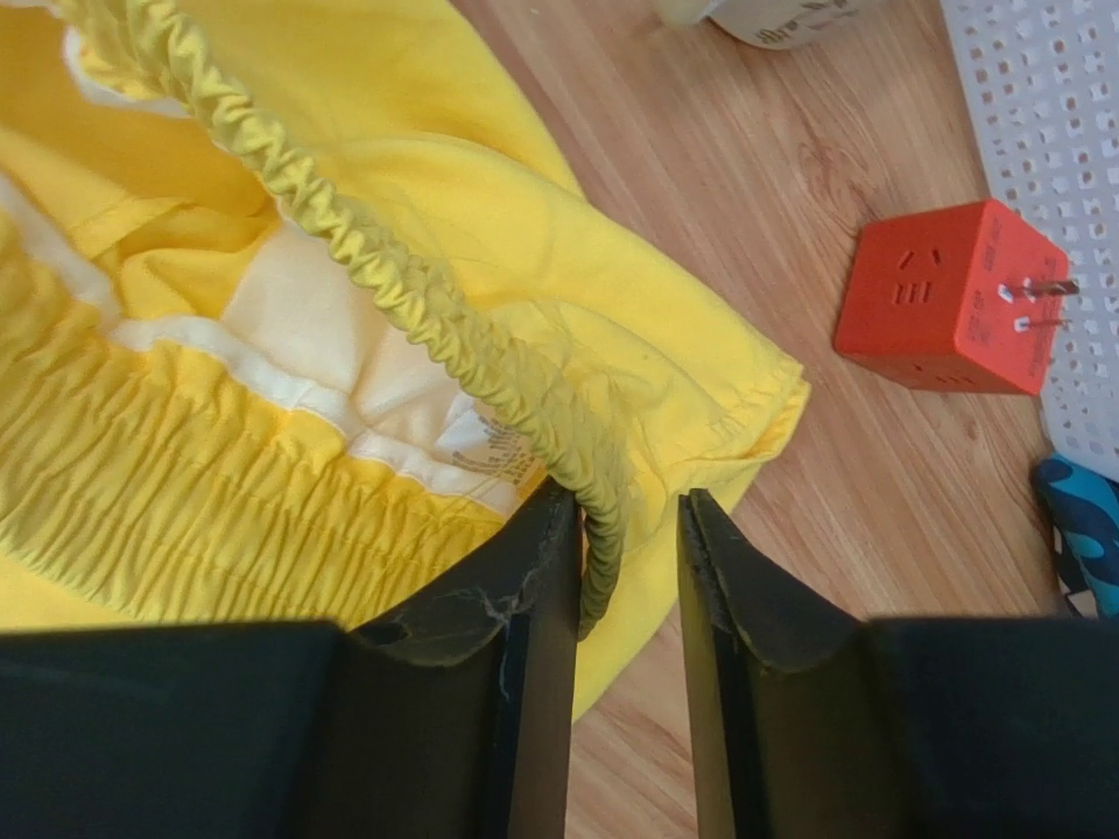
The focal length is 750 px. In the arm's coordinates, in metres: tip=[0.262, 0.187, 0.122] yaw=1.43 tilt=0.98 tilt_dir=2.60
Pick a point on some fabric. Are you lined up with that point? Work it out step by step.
Fabric: pixel (288, 316)
Where the gripper would land if lowered straight down: (535, 481)
Gap right in the image ≈ -0.057 m
Gap up in the image ≈ 0.040 m
Image right, in the arm's axes = (cos(yaw), sin(yaw)) = (cos(1.43), sin(1.43)) = (0.140, 0.990)
Image up, in the arm's axes = (-sin(yaw), cos(yaw)) = (-0.990, 0.140)
Move = gap right · image right + gap up · image up = -0.057 · (0.140, 0.990) + 0.040 · (-0.990, 0.140) = (-0.048, -0.051) m
New position = tip + move = (0.262, 0.187) + (-0.048, -0.051) = (0.214, 0.136) m
Length of the move = √((-0.048)² + (-0.051)²) = 0.070 m
Lined up (within 0.02 m)? 0.070 ≥ 0.02, so no
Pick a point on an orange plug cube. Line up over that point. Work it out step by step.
Orange plug cube: pixel (961, 283)
Where the gripper would land if lowered straight down: (535, 481)
Gap right in the image ≈ 0.160 m
Gap up in the image ≈ 0.062 m
Image right, in the arm's axes = (cos(yaw), sin(yaw)) = (cos(1.43), sin(1.43)) = (0.140, 0.990)
Image up, in the arm's axes = (-sin(yaw), cos(yaw)) = (-0.990, 0.140)
Move = gap right · image right + gap up · image up = 0.160 · (0.140, 0.990) + 0.062 · (-0.990, 0.140) = (-0.039, 0.167) m
New position = tip + move = (0.262, 0.187) + (-0.039, 0.167) = (0.223, 0.354) m
Length of the move = √((-0.039)² + 0.167²) = 0.171 m
Lined up to begin with (within 0.02 m)? 0.171 ≥ 0.02, so no
